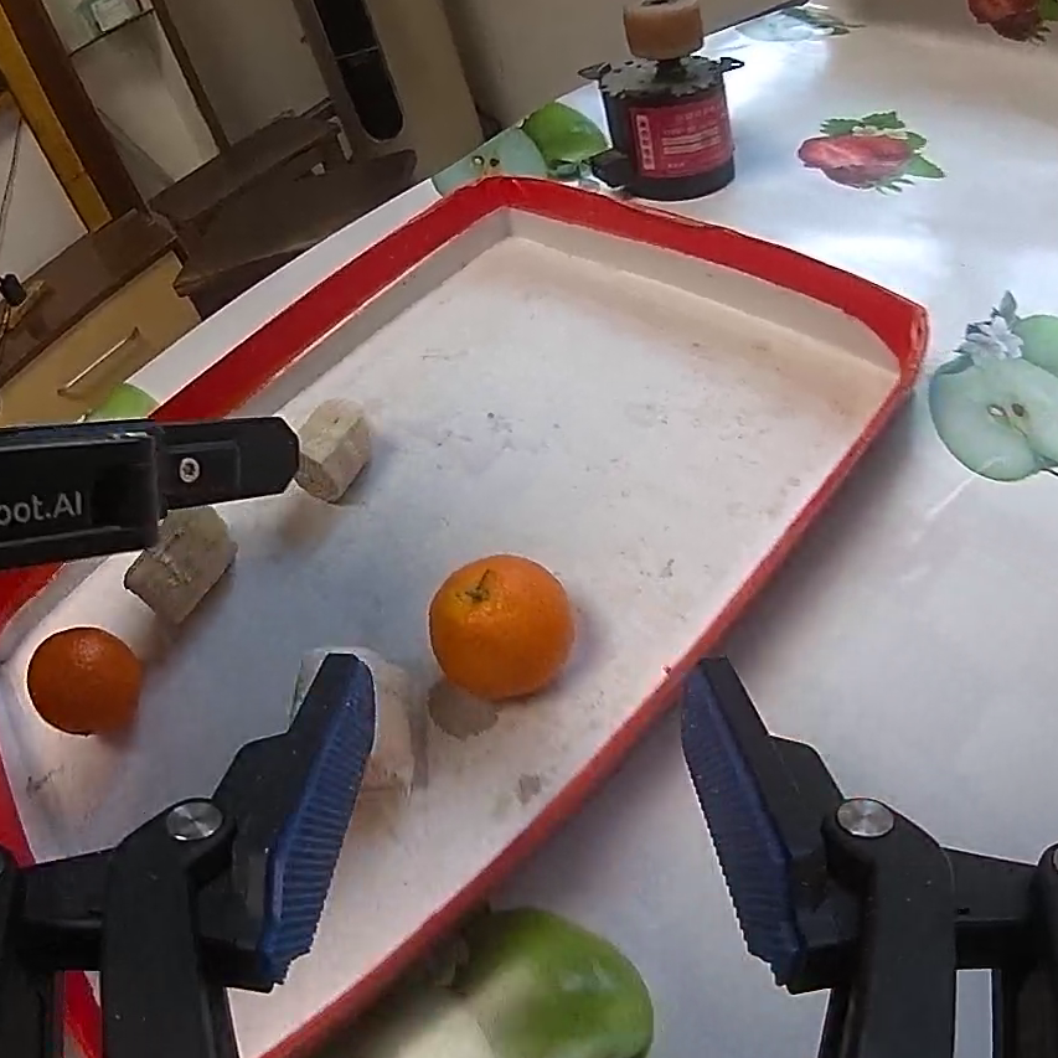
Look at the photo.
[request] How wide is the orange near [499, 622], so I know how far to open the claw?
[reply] The orange near [499, 622] is roughly 3.4 cm across.
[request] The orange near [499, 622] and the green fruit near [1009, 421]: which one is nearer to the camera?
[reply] The nearer to the camera, of the orange near [499, 622] and the green fruit near [1009, 421], is the orange.
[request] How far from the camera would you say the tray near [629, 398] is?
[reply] The tray near [629, 398] lies at roughly 24.7 cm from the camera.
